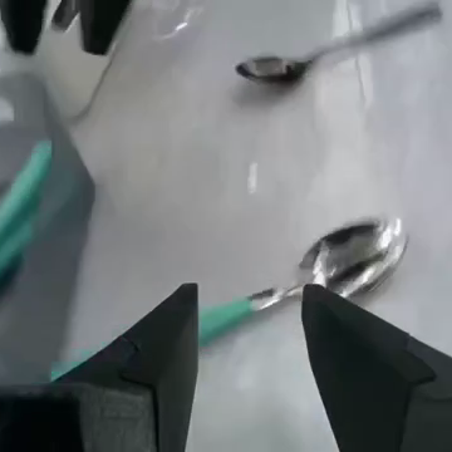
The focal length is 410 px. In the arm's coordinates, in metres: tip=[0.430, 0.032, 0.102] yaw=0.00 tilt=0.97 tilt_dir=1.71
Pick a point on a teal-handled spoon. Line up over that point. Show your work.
Teal-handled spoon: at (338, 265)
Going straight down, the gripper lands at: (281, 392)
Error right in the image ≈ 0.036 m
Error up in the image ≈ 0.062 m
Image right, in the arm's axes = (cos(yaw), sin(yaw)) = (cos(0.00), sin(0.00)) = (1.000, 0.000)
Image up, in the arm's axes = (-sin(yaw), cos(yaw)) = (0.000, 1.000)
Move = error right * image right + error up * image up = 0.036 * (1.000, 0.000) + 0.062 * (0.000, 1.000) = (0.036, 0.062) m
Target = tip + move = (0.430, 0.032) + (0.036, 0.062) = (0.466, 0.094) m
Length of the move = sqrt(0.036^2 + 0.062^2) = 0.072 m
Lined up before moving (within 0.02 m)? 0.072 >= 0.02, so no
